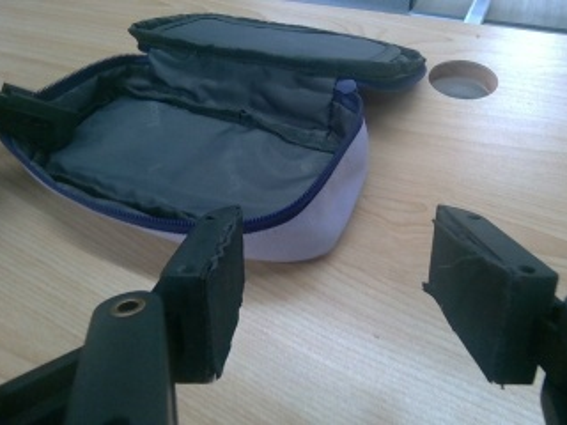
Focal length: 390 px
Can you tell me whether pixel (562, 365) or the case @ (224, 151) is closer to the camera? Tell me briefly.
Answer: Pixel (562, 365), by the look of it.
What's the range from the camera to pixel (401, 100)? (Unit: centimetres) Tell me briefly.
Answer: Somewhere near 27.6 cm.
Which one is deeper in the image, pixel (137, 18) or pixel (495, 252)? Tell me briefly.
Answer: Pixel (137, 18) is further away.
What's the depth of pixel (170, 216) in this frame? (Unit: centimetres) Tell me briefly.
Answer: 21.9 cm, roughly.
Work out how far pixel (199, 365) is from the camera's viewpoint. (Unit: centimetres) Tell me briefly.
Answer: 7.4 cm or so.
